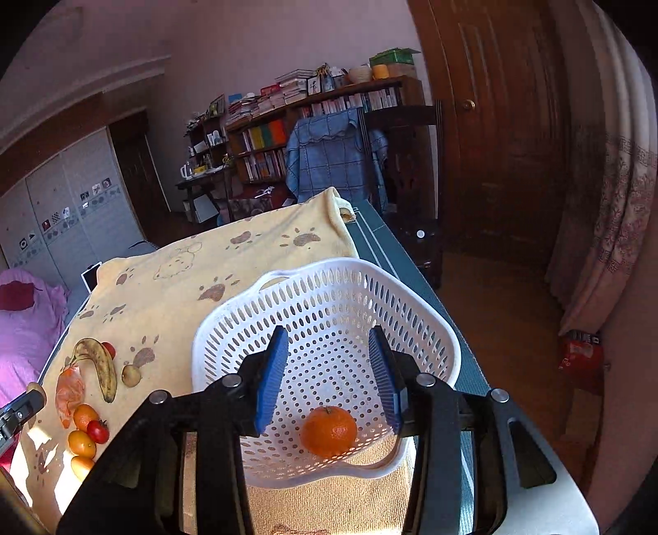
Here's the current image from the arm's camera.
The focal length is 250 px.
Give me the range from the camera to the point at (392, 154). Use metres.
1.07 metres

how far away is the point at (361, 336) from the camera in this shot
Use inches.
9 inches

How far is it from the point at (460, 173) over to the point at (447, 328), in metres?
1.40 metres

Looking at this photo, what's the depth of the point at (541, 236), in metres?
1.04 metres

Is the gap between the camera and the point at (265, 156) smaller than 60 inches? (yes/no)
no

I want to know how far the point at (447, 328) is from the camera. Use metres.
0.14 metres

